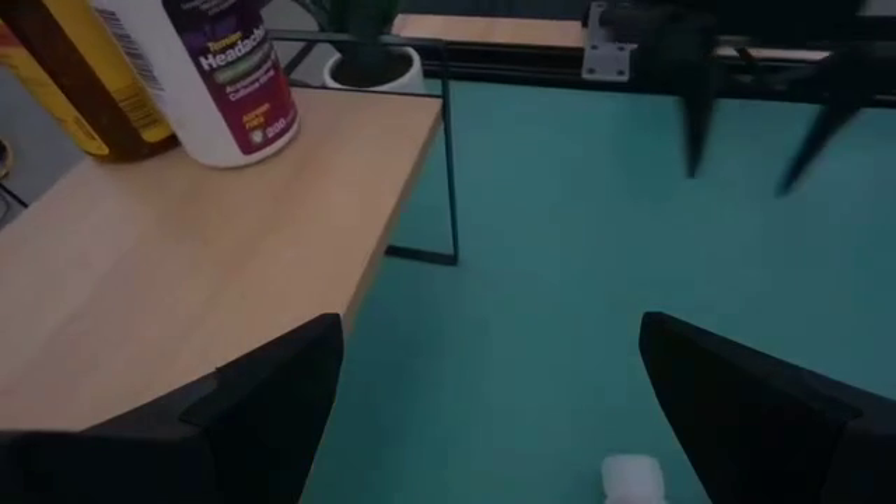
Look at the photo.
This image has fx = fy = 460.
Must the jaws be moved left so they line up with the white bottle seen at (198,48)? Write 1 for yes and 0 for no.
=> 1
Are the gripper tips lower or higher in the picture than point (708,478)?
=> The gripper tips are higher in the picture.
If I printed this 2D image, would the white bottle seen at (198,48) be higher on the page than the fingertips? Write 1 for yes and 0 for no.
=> 1.
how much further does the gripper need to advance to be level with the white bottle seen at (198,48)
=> The white bottle seen at (198,48): 11.3 cm.
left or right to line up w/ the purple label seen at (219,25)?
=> Looks like left.
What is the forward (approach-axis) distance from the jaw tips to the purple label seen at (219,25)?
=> I'd say 11.5 cm.
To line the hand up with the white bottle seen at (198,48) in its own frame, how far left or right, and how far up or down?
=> Go 11.9 cm to the left and 7.3 cm up.
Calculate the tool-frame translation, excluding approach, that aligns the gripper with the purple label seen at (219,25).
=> The alignment correction needed for the purple label seen at (219,25) in the gripper's own frame is 10.9 cm to the left and 8.2 cm up.
